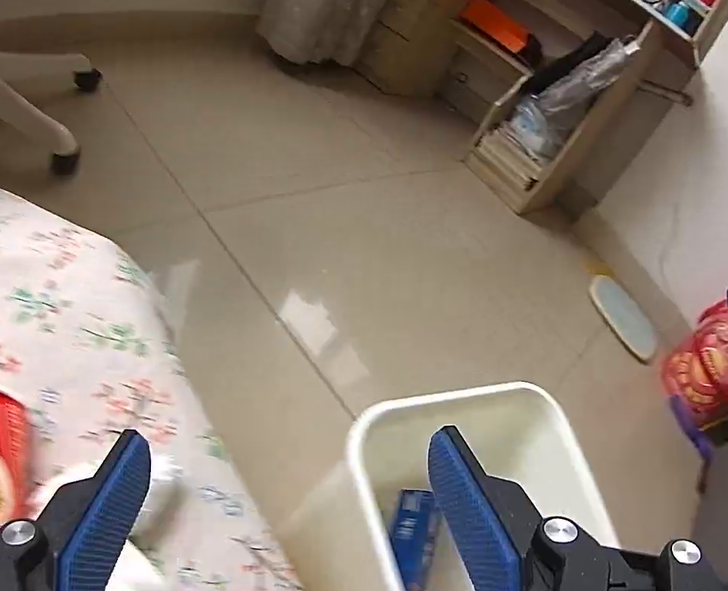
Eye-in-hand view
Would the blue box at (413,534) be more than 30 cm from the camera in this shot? yes
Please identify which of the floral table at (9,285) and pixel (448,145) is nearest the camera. Comparing the floral table at (9,285) with pixel (448,145), the nearer to the camera is the floral table at (9,285).
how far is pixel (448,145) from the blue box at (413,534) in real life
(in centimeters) Pixel (448,145) lies at a distance from the blue box at (413,534) of about 120.0 cm.
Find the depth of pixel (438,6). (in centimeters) From the viewpoint of this photo, pixel (438,6) is 127.5 cm away.
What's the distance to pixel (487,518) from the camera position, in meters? From the viewpoint of this photo, pixel (487,518) is 0.080 m away.
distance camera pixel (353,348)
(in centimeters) The depth of pixel (353,348) is 69.5 cm.
